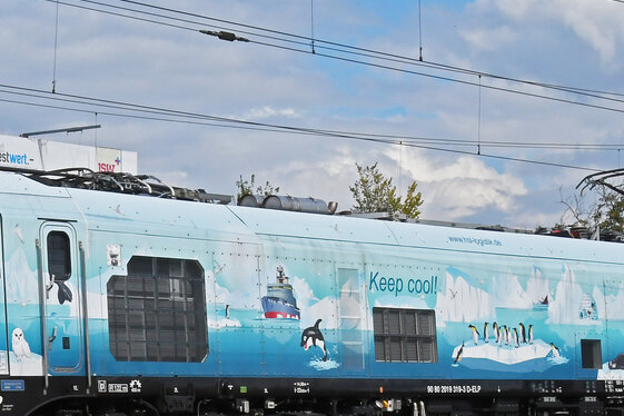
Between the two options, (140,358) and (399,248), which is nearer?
(140,358)

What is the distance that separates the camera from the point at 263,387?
58.7 ft

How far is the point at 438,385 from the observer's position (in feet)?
66.3

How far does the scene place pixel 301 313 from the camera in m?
18.6

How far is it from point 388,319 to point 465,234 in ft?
7.30

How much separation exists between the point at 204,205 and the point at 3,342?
142 inches

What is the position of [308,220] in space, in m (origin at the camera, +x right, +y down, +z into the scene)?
(-0.05, 0.17, 19.27)

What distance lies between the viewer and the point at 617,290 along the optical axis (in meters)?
23.0

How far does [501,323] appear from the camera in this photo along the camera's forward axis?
21215mm

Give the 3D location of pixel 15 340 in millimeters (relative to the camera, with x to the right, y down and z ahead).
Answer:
(-3237, 1446, 15566)

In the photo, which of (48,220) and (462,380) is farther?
(462,380)

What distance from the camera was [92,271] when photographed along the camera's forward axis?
16.4 meters

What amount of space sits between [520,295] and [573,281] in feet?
4.23

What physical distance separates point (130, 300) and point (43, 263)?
4.30ft

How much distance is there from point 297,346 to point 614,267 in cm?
683

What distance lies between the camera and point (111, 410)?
16.7 metres

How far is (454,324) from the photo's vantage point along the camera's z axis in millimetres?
20556

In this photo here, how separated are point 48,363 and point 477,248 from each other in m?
7.65

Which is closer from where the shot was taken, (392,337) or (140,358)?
(140,358)

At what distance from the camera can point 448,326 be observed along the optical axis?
67.2 feet

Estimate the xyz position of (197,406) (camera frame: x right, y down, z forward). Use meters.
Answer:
(-1.39, 2.40, 17.29)
